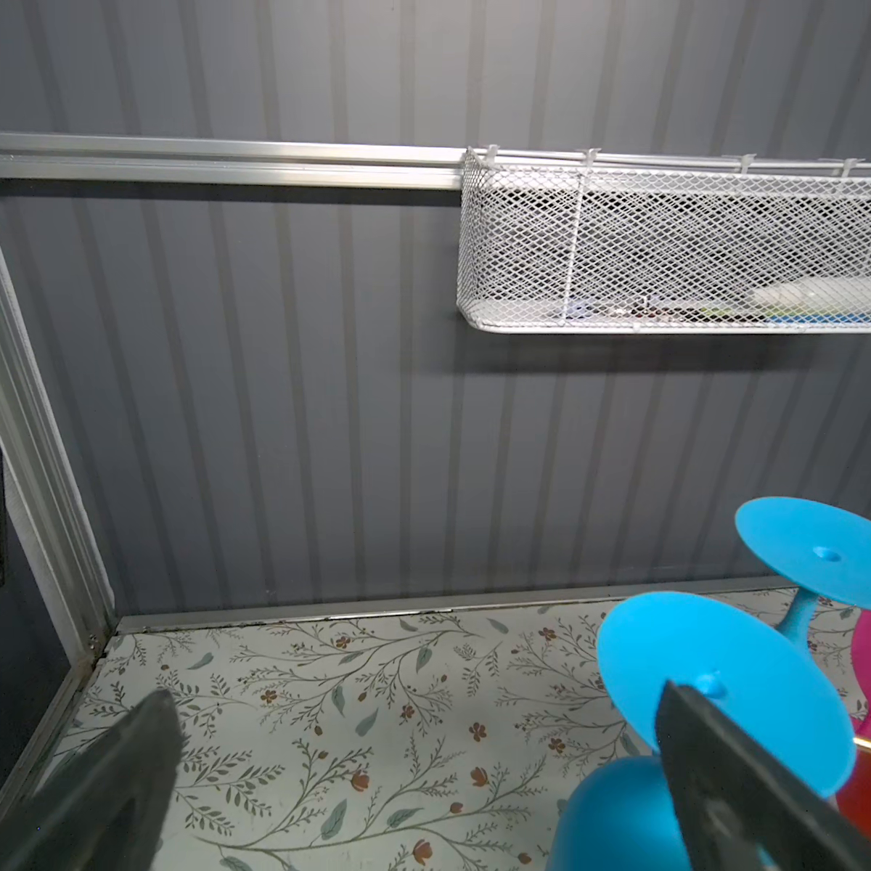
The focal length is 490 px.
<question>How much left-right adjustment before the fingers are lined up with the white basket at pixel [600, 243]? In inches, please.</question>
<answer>Right by 5.7 inches</answer>
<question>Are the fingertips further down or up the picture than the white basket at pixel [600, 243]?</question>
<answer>Down</answer>
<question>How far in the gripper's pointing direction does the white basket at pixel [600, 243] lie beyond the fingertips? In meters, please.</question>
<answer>0.336 meters</answer>
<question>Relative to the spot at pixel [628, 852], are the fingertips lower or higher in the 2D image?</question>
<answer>Higher</answer>
